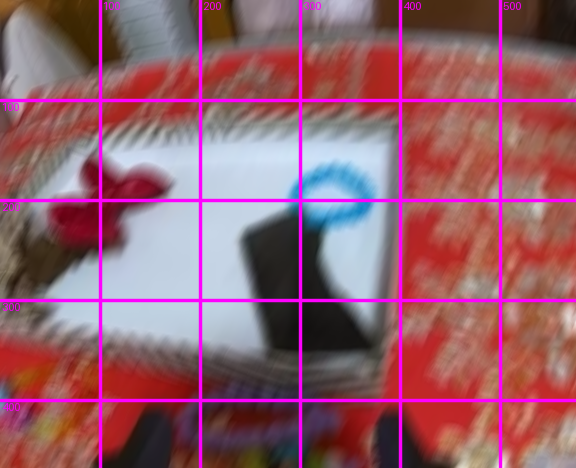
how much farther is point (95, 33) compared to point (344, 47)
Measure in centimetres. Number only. 60.6
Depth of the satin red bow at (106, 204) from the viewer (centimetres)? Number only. 32.7
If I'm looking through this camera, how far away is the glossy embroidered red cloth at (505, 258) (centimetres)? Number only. 26.0
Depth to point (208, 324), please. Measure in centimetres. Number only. 25.4
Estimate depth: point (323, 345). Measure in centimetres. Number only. 20.9
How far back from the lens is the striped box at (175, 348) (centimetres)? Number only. 20.2
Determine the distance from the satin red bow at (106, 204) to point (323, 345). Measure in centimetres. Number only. 21.4
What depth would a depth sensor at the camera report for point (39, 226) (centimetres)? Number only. 36.7
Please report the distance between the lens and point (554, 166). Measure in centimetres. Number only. 32.7
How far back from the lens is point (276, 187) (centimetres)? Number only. 34.4
